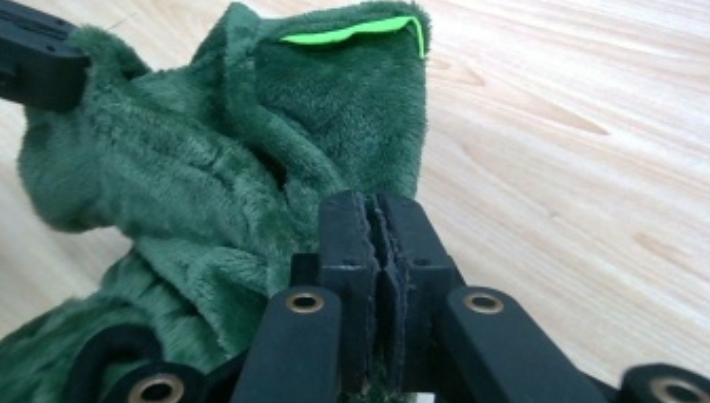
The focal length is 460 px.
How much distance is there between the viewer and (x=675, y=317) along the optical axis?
0.190 m

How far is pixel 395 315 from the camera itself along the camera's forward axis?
0.078 meters

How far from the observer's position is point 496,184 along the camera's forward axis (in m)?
0.234

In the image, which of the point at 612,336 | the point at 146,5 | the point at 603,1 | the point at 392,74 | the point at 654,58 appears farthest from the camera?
the point at 146,5

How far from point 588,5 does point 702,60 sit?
0.077 meters

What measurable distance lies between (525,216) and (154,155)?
0.166 m

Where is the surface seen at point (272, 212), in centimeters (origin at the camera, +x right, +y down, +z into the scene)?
(-2.1, 0.3, 11.7)

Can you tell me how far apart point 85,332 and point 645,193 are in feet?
0.838

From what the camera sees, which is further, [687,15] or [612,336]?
[687,15]

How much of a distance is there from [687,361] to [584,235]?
0.060 m

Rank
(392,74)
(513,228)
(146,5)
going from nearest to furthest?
(392,74) → (513,228) → (146,5)

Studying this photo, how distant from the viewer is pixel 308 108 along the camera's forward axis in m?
0.123

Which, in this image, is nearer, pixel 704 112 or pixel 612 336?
pixel 612 336

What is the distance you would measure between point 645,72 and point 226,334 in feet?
0.896

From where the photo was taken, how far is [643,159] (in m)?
0.237

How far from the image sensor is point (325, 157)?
120 mm

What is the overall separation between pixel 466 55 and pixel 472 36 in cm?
2.0

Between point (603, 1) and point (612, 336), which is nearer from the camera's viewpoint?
point (612, 336)

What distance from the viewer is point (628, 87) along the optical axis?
267mm

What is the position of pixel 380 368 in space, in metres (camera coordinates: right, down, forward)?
(0.004, 0.030, 0.084)

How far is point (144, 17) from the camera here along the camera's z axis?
0.348 m

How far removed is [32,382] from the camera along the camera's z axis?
0.160m

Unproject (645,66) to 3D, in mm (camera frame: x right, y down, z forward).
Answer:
(168, -78, 276)
